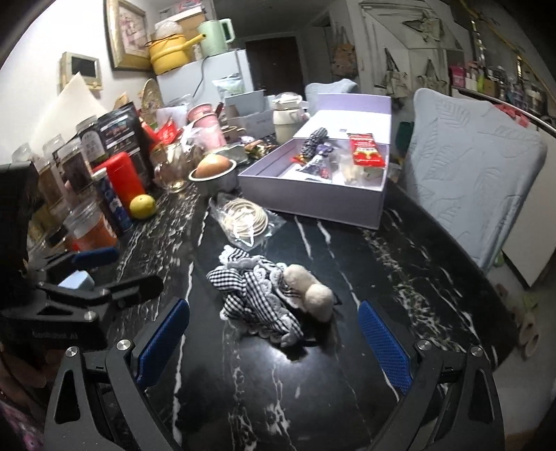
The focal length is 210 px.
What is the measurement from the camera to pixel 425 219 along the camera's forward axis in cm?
26.5

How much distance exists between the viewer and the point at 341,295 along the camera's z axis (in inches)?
7.99

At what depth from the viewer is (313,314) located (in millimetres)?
158

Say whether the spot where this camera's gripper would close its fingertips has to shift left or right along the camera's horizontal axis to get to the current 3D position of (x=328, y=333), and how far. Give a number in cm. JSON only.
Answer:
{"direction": "right", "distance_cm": 4.8}

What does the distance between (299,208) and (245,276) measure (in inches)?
6.58

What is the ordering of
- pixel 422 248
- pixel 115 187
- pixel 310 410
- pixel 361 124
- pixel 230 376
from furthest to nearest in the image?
pixel 361 124 > pixel 115 187 > pixel 422 248 > pixel 230 376 > pixel 310 410

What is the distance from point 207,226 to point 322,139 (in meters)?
0.295

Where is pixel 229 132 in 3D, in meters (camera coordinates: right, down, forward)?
(-0.143, -0.339, 0.628)

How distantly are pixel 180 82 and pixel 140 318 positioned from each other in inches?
46.75

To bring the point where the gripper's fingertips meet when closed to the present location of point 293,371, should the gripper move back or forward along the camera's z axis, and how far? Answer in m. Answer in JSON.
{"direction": "forward", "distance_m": 0.024}

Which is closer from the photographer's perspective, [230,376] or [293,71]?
[230,376]

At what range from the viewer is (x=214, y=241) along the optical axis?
0.306 m

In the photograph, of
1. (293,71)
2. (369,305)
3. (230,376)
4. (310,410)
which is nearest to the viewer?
(369,305)

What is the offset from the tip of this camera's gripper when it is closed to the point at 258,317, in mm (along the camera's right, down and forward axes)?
(-14, 30, 38)

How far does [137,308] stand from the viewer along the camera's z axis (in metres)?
0.226

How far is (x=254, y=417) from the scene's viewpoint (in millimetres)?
124

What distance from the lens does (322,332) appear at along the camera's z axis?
0.177 m

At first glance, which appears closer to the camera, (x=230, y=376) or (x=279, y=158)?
(x=230, y=376)

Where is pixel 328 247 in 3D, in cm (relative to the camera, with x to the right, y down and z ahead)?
(6.7, 1.3, 25.8)

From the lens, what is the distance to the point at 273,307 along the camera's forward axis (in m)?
0.158

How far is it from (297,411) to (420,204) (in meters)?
0.578

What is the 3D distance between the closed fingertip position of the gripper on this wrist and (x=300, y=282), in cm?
3.4

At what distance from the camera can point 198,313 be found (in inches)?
8.36

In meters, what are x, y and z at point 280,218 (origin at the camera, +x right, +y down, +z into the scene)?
(0.011, -0.028, 0.321)

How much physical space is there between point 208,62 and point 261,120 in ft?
1.934

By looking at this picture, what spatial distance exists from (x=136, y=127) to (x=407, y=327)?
0.665 meters

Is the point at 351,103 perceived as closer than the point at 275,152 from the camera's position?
No
